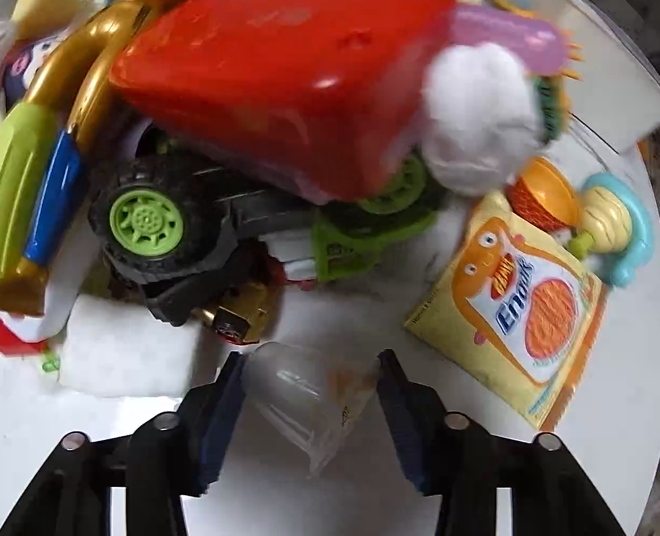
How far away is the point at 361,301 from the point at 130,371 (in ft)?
0.318

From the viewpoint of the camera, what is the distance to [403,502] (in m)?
0.112

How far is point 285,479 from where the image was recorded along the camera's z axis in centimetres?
10.9

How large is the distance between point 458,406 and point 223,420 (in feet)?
0.303

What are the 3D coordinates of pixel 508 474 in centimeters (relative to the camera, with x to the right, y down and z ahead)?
(4.7, 5.2, 6.3)

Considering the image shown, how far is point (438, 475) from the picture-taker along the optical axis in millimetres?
66

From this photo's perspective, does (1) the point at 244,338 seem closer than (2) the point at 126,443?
No

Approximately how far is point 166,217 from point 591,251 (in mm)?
199

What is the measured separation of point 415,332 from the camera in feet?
0.415

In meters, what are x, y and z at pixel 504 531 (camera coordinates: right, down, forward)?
(0.095, 0.137, 0.112)

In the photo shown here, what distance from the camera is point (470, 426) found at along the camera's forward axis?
0.074 metres

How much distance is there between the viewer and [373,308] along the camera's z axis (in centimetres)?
13.6

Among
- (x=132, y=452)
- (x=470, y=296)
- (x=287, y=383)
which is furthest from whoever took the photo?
(x=470, y=296)

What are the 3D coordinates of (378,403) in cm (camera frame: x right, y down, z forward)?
(2.0, 5.5, 12.4)

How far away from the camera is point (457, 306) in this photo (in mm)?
126

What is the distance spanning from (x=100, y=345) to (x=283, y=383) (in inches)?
2.85

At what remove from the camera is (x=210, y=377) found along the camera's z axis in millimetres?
116

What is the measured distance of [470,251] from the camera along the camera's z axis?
13.5 cm

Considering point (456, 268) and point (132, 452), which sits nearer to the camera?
point (132, 452)

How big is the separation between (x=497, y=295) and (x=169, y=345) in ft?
0.439

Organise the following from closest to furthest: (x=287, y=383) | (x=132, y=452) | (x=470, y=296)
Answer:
(x=132, y=452) → (x=287, y=383) → (x=470, y=296)

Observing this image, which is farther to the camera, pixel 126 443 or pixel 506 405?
pixel 506 405

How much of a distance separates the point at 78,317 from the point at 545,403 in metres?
0.207
